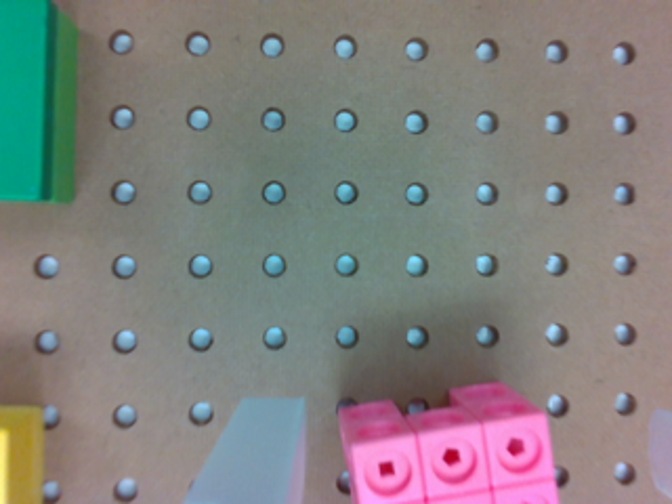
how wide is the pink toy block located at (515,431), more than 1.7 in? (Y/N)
N
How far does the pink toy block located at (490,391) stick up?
Its top is 0.7 in up.
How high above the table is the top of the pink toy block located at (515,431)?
It reaches 1.6 in.
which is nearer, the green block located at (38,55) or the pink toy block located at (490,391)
The green block is in front.
